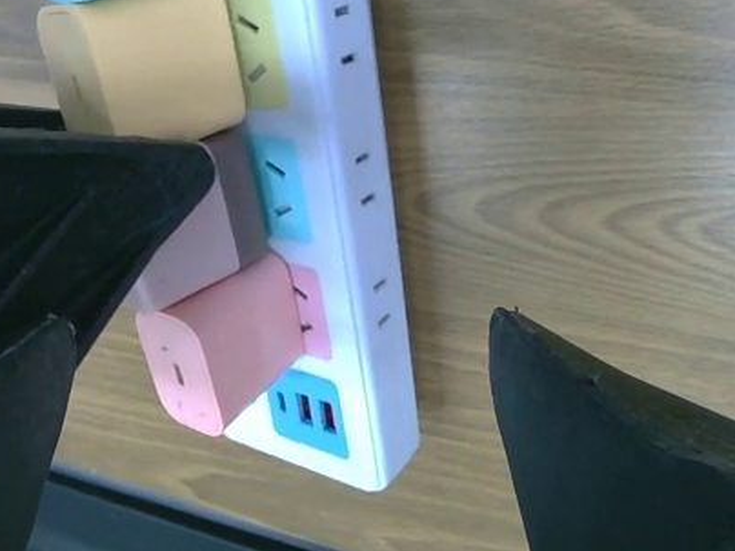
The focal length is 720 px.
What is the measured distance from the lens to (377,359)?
23.6 centimetres

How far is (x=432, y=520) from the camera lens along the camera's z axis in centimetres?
31.7

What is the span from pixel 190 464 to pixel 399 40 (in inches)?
9.25

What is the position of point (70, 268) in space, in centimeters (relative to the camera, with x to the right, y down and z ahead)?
(-6.6, -0.2, 15.5)

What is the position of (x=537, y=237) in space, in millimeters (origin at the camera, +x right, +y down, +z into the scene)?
(55, -13, 238)

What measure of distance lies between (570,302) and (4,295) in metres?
0.175

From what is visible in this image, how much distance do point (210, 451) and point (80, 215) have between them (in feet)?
0.707

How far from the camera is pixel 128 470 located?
1.232 feet

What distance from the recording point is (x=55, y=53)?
0.174 meters

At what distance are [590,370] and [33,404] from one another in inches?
3.67

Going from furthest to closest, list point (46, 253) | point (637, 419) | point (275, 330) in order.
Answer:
point (275, 330) → point (46, 253) → point (637, 419)

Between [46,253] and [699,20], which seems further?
[699,20]

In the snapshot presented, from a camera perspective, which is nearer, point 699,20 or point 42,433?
point 42,433

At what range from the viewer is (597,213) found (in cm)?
22.8

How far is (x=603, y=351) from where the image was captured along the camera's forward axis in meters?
0.251

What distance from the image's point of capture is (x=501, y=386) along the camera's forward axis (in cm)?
14.3

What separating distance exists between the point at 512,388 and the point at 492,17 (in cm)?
12.1

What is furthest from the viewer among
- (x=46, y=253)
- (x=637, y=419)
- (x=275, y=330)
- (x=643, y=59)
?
(x=275, y=330)

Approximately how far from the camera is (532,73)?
8.40 inches

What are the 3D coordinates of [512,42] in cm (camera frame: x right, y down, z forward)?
(4.2, -6.8, 21.1)

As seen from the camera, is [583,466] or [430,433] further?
[430,433]

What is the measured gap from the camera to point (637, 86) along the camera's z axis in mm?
206

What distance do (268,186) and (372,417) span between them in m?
0.085
